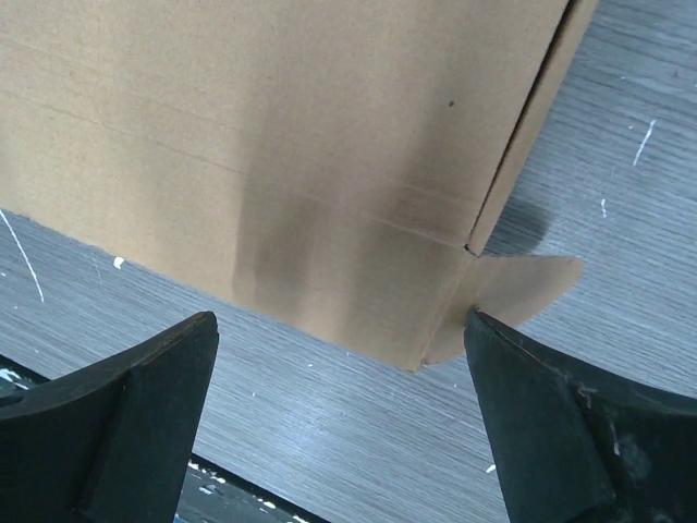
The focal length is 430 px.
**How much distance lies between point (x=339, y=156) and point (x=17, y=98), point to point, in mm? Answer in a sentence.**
The segment joining point (x=339, y=156) and point (x=17, y=98) has a length of 117 mm.

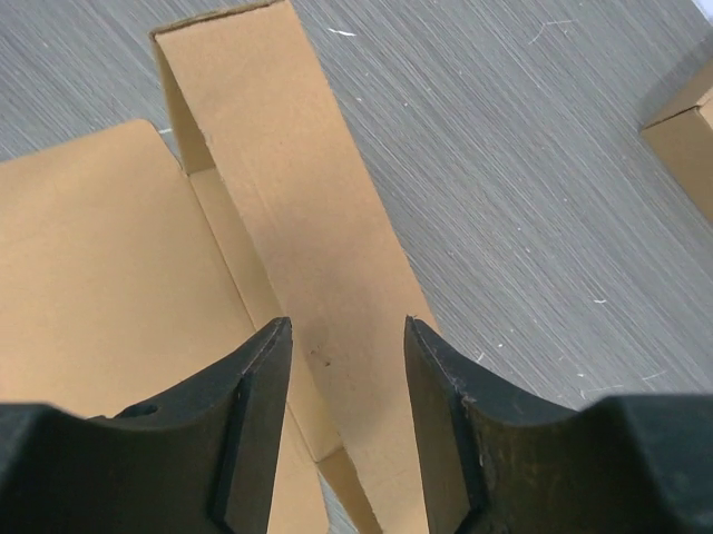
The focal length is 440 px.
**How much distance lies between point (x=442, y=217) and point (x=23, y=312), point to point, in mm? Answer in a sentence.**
The segment joining point (x=442, y=217) and point (x=23, y=312) has a length of 338 mm.

